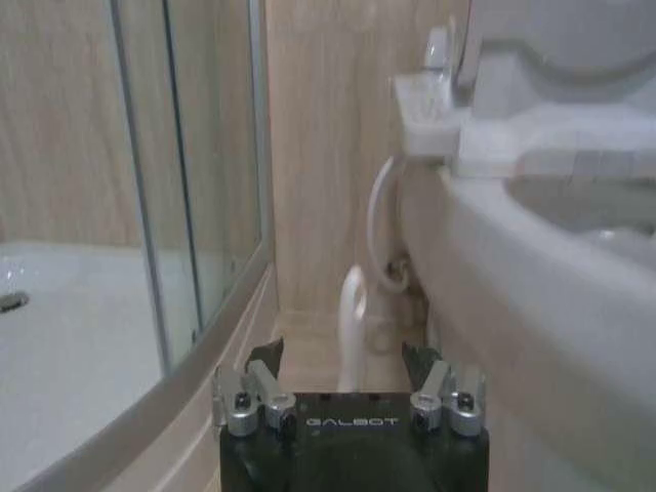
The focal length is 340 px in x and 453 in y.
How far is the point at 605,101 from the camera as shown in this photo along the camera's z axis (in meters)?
0.497

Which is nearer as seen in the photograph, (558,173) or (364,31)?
(558,173)

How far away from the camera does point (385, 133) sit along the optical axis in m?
0.837

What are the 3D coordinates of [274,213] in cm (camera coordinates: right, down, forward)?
(-15.4, -7.6, 91.1)

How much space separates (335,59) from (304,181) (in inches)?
9.39

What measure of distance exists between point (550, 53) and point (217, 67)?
600 millimetres

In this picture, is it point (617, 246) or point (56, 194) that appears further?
point (56, 194)

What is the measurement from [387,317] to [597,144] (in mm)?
574

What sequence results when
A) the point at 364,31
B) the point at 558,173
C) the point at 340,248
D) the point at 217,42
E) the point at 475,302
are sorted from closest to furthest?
the point at 475,302 < the point at 558,173 < the point at 217,42 < the point at 364,31 < the point at 340,248

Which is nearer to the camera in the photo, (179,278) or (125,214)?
(179,278)

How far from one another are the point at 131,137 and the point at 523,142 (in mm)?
561

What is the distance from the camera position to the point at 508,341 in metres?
0.364

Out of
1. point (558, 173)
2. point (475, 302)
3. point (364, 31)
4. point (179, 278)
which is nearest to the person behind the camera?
point (475, 302)

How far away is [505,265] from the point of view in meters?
0.360

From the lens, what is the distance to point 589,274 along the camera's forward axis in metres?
0.282

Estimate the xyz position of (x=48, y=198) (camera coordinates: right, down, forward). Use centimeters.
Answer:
(-83.6, -11.8, 98.5)

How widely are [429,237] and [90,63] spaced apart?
3.082ft

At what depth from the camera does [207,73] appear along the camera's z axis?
0.651 m

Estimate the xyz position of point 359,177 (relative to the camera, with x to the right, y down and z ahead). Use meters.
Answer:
(0.075, -0.143, 0.866)

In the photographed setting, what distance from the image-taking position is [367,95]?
0.821 meters

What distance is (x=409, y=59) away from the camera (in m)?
0.796

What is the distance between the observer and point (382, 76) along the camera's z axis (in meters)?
0.809

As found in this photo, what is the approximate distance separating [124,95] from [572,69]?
24.95 inches
